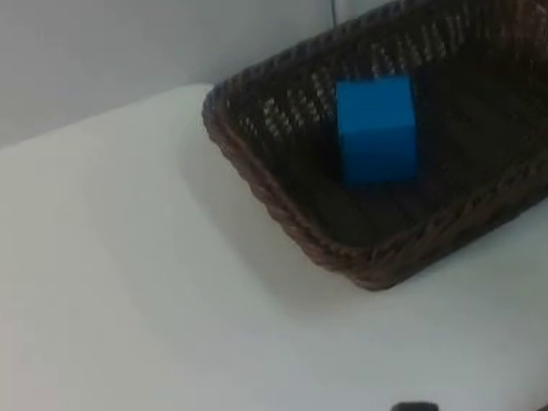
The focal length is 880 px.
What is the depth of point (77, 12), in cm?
61.9
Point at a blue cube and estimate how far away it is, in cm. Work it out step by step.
Pixel: (375, 117)
Edges: (372, 81), (381, 182)
Apparent span = √((381 - 372)² + (182 - 81)²) = 101 px
Actual span ≈ 6.8 cm
Distance = focal length · actual span / apparent span = 880 · 6.8 / 101 = 59.2 cm
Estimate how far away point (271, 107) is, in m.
0.616
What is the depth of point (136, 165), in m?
0.653
